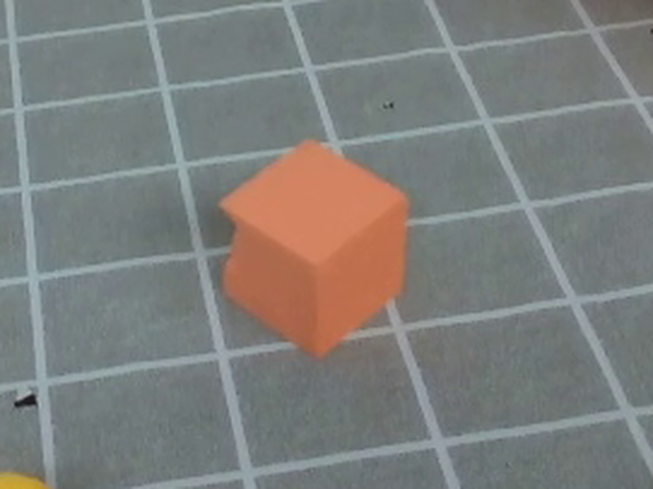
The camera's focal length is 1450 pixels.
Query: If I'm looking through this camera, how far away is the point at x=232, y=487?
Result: 0.37 m from the camera.
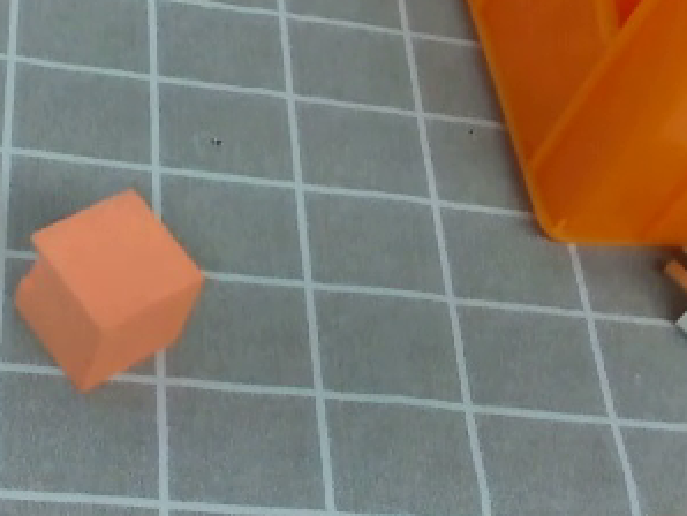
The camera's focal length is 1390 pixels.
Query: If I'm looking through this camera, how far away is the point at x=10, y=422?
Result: 0.39 m from the camera.
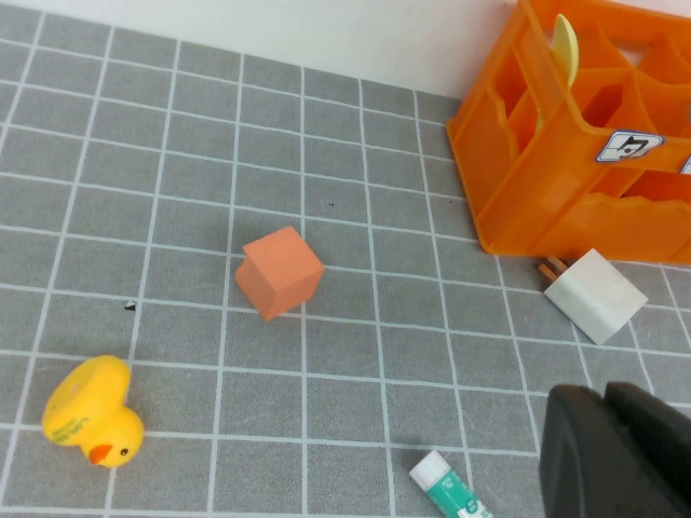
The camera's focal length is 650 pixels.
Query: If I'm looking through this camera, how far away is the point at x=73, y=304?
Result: 0.37 m from the camera.
